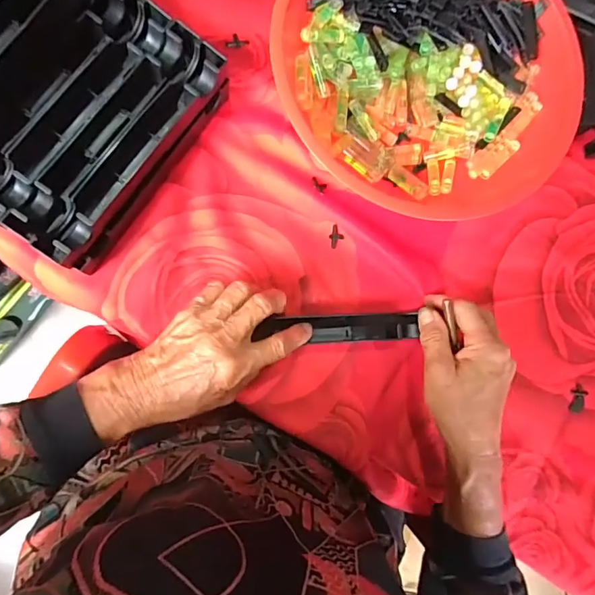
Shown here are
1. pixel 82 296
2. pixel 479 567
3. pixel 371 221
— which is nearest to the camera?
pixel 479 567

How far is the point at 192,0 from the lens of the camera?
1.326 ft

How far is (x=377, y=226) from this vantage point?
40.8 cm

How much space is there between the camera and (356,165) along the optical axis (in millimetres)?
392

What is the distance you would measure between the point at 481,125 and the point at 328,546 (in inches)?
14.25

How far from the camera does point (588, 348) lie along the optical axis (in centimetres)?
43.8

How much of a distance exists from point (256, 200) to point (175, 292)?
4.10 inches

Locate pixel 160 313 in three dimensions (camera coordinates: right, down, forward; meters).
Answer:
(-0.113, 0.013, 0.374)

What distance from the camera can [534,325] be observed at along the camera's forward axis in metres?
0.420

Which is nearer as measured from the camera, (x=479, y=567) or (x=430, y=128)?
(x=479, y=567)

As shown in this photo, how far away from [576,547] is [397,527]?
0.171 meters

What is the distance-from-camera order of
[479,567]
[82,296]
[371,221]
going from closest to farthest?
[479,567], [82,296], [371,221]

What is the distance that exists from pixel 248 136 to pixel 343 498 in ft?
1.035

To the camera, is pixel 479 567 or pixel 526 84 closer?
pixel 479 567

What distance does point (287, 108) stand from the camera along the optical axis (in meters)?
0.331

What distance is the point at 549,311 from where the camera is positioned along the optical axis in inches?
16.82

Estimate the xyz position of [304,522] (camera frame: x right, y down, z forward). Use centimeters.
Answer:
(0.5, 15.5, 31.2)

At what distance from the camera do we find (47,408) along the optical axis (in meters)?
0.301

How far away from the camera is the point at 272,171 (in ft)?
1.303

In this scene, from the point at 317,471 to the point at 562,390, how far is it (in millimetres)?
247

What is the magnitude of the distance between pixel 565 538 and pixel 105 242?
0.486 m

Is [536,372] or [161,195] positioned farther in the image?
[536,372]

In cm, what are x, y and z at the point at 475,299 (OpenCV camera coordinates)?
(16.2, 0.2, 41.2)
